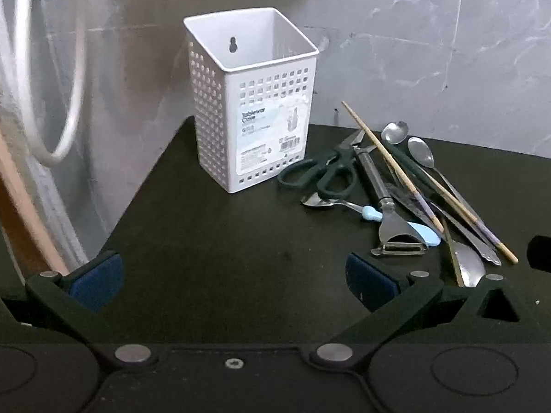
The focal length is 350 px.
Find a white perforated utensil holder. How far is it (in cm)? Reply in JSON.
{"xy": [234, 87], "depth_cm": 29.9}
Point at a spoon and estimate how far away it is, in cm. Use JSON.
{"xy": [395, 133], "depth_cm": 44.3}
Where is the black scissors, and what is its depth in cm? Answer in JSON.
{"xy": [334, 164], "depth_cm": 37.8}
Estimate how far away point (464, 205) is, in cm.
32.9
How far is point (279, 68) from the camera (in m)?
0.315
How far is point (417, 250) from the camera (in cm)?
28.1
